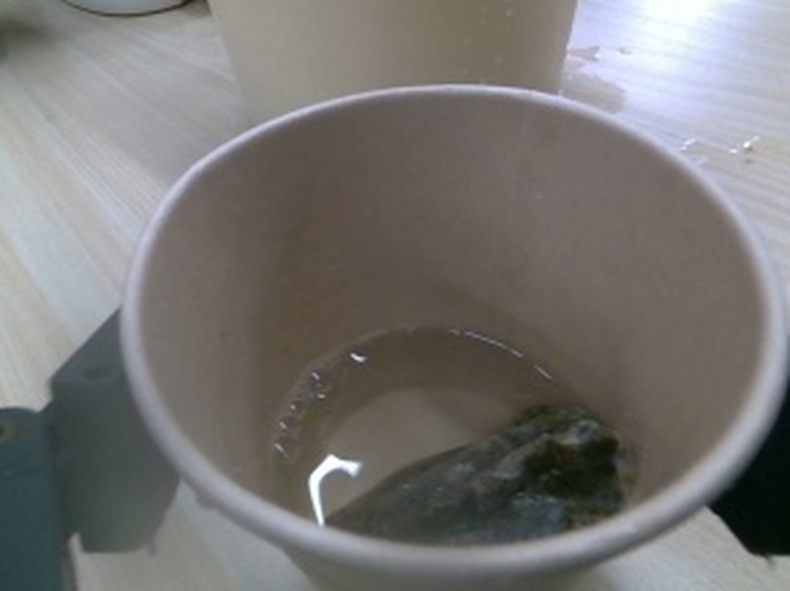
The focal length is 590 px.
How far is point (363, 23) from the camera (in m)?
0.176
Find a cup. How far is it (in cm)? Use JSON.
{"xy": [350, 12], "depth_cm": 17.4}
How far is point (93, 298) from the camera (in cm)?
18.6
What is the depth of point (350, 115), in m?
0.098
